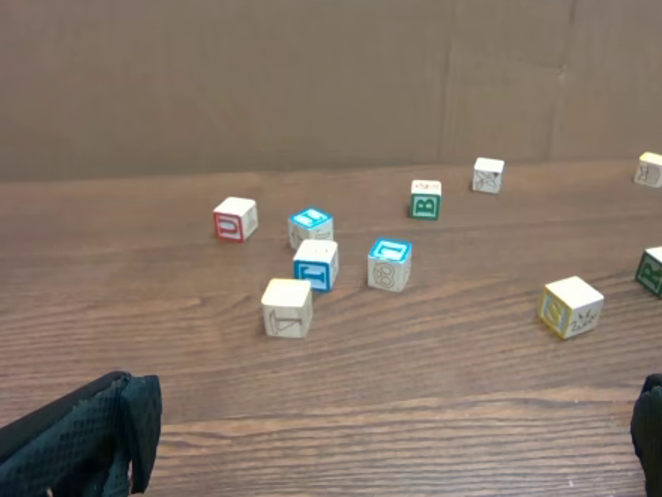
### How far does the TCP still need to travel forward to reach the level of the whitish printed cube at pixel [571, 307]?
21.0 cm in the pointing direction.

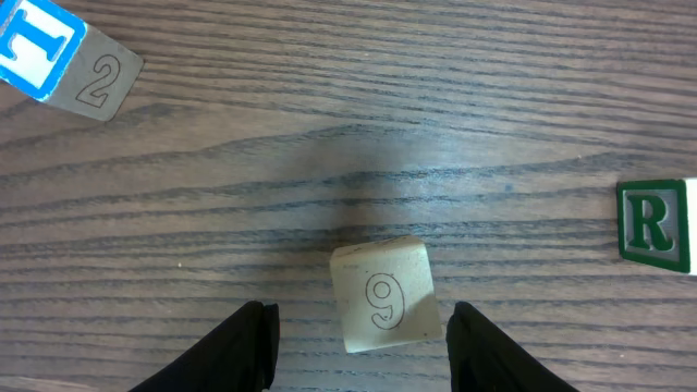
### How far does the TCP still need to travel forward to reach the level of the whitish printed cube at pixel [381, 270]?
1.9 cm in the pointing direction.

